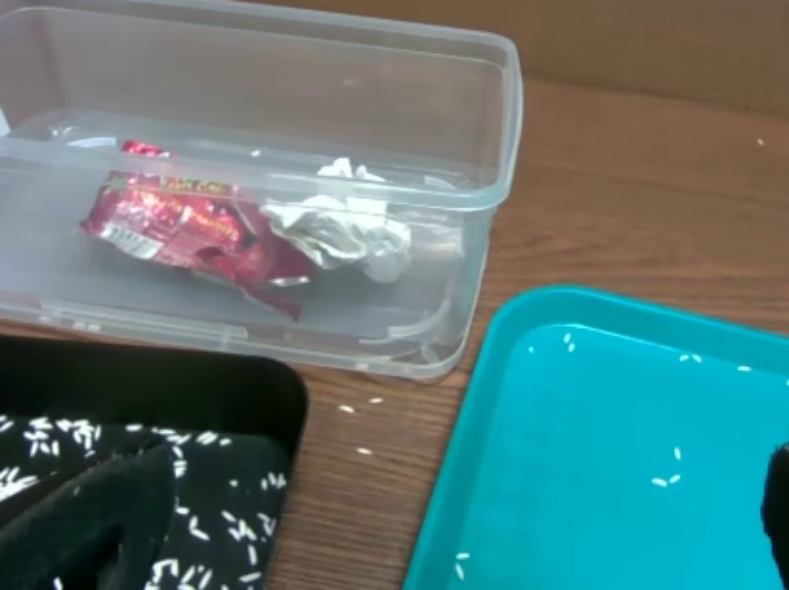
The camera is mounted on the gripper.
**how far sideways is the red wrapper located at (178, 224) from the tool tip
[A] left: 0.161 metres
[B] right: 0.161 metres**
[A]

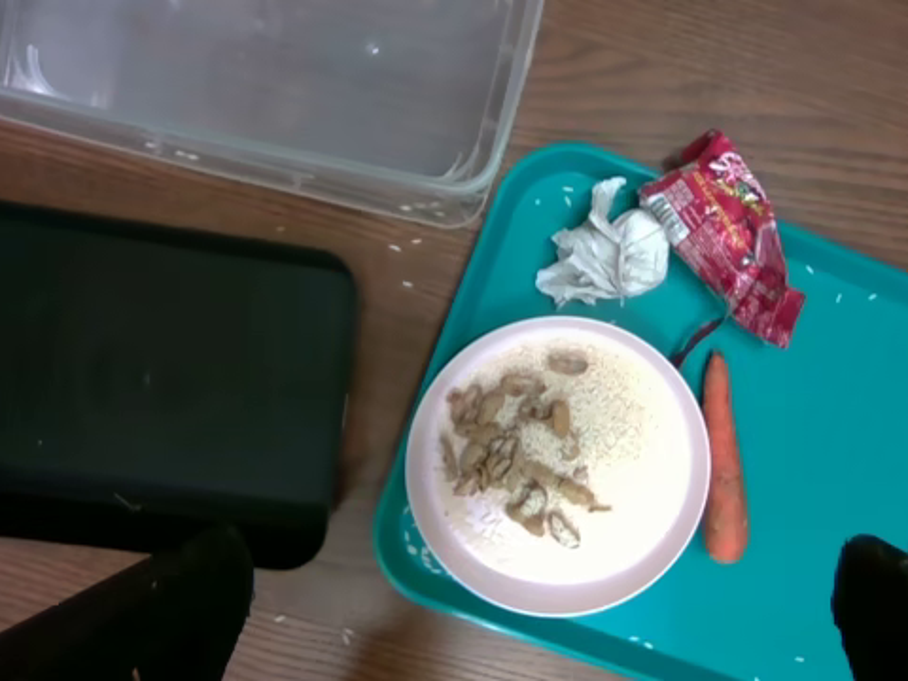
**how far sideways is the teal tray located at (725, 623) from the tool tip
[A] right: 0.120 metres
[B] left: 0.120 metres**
[A]

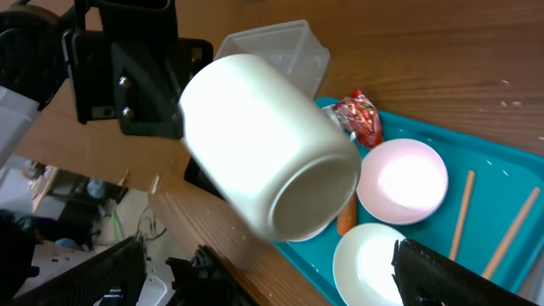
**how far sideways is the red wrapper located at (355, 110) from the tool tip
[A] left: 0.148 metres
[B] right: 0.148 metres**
[B]

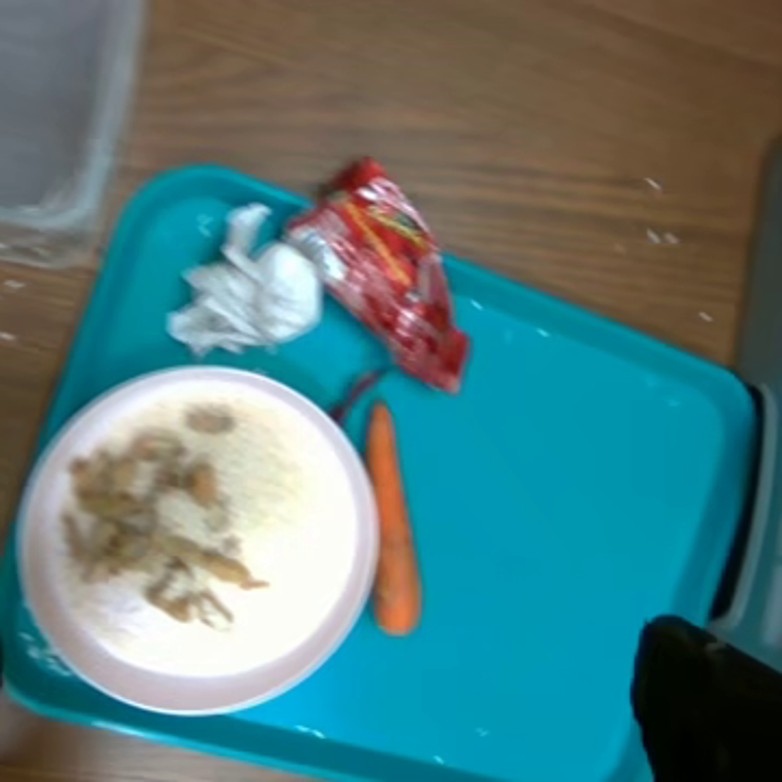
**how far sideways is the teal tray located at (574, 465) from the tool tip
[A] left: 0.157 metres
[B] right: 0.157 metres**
[B]

